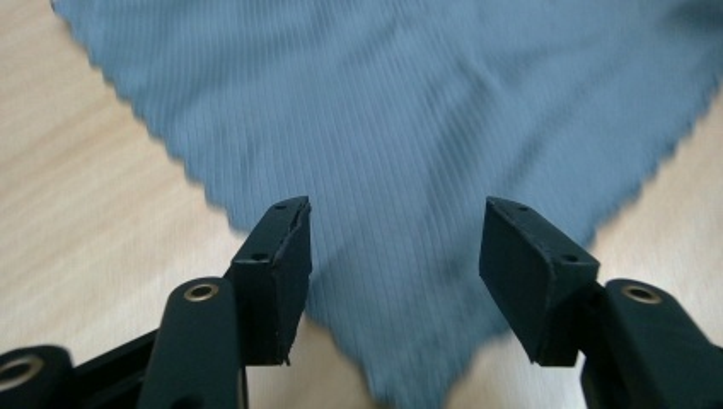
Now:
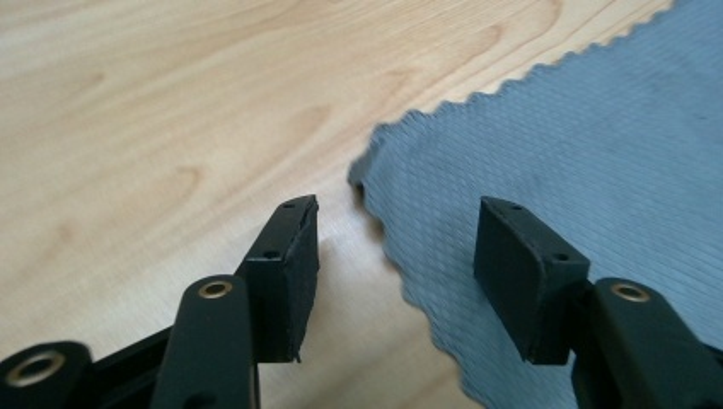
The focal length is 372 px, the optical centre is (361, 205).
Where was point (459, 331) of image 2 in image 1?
[125, 74]
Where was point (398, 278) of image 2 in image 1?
[90, 57]
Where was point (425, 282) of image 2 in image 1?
[108, 56]
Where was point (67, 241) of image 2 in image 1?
out of view
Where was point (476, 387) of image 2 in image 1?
[130, 96]
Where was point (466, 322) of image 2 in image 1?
[130, 69]
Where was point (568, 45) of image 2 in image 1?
out of view
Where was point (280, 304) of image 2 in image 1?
on the gripper
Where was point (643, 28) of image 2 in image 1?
out of view
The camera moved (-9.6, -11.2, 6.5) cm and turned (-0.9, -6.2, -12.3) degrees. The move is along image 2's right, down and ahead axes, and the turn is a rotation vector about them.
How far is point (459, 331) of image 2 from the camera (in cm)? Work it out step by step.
In image 1: (125, 74)
Lens distortion: small
Without the rotation = (125, 74) rotated by (0.9, 6.2, 12.3) degrees = (208, 34)
Disparity in y = 34 - 331 = -297 px
Pixels from centre = 34 - 205 = -171 px
Depth = (focal length · move down - pixels from centre · move ahead) / disparity = (372 · (-11.2) - (-171) · 6.5) / (-297) = (-4166.4 - (-1111.5)) / (-297) = -3054.9 / (-297) = 10.3 cm
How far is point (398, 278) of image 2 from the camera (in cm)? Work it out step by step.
In image 1: (90, 57)
Lens distortion: small
Without the rotation = (90, 57) rotated by (0.9, 6.2, 12.3) degrees = (180, 13)
Disparity in y = 13 - 278 = -265 px
Pixels from centre = 13 - 205 = -192 px
Depth = (focal length · move down - pixels from centre · move ahead) / disparity = (372 · (-11.2) - (-192) · 6.5) / (-265) = (-4166.4 - (-1248)) / (-265) = -2918.4 / (-265) = 11.0 cm
